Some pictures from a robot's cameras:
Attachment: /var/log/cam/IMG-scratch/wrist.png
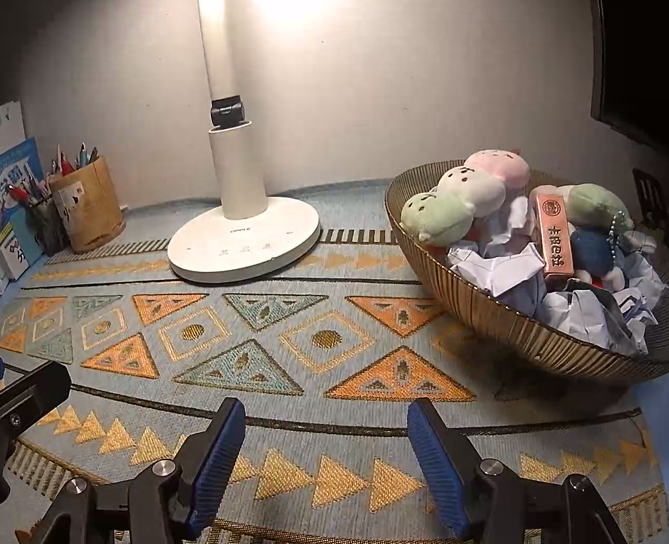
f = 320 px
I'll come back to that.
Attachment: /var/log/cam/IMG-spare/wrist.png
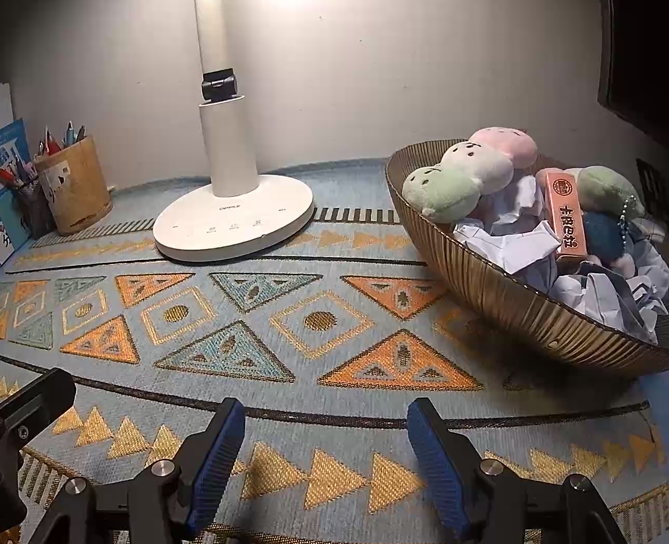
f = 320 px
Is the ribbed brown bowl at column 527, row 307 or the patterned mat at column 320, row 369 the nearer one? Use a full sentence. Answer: Of the two, the ribbed brown bowl at column 527, row 307 and the patterned mat at column 320, row 369, the one nearest the camera is the ribbed brown bowl.
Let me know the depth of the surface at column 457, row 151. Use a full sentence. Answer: The camera depth at the surface at column 457, row 151 is 0.186 m.
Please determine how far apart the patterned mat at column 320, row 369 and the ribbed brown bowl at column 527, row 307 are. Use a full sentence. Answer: The estimated distance from the ribbed brown bowl at column 527, row 307 to the patterned mat at column 320, row 369 is 0.107 m.
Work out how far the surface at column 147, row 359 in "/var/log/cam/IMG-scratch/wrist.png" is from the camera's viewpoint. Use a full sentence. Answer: Looking through the camera, the surface at column 147, row 359 in "/var/log/cam/IMG-scratch/wrist.png" is about 0.197 m away.
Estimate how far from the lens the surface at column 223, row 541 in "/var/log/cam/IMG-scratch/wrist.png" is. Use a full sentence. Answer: The camera depth at the surface at column 223, row 541 in "/var/log/cam/IMG-scratch/wrist.png" is 0.100 m.
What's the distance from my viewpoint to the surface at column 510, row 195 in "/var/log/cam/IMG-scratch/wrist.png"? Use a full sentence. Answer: The estimated depth of the surface at column 510, row 195 in "/var/log/cam/IMG-scratch/wrist.png" from the camera is 0.199 m.
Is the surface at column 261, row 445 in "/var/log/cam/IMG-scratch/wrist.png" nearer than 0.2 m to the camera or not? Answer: yes
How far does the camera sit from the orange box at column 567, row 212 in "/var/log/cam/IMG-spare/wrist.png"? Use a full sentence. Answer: The orange box at column 567, row 212 in "/var/log/cam/IMG-spare/wrist.png" lies at roughly 0.144 m from the camera.
